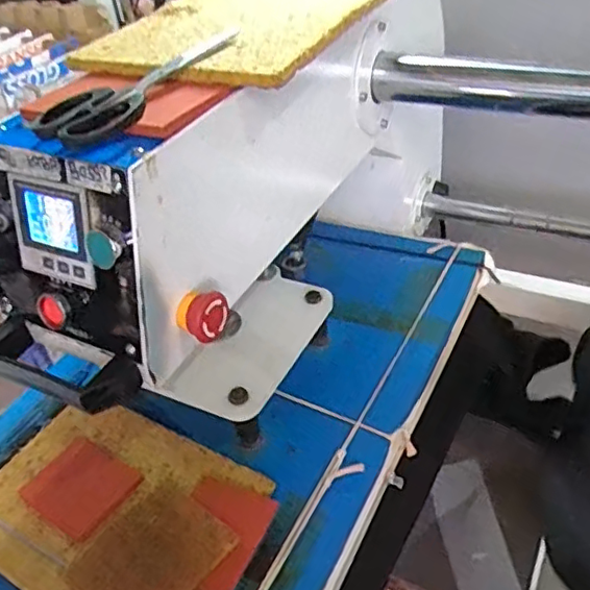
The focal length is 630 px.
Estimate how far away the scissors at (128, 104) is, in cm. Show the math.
Edges: (30, 126), (235, 38)
Actual span across the line of sight ≈ 16.7 cm
Apparent span = √((235 - 30)² + (126 - 38)²) = 223 px
Distance from the camera = focal length × actual span / apparent span = 630 × 16.7 / 223 = 47.2 cm
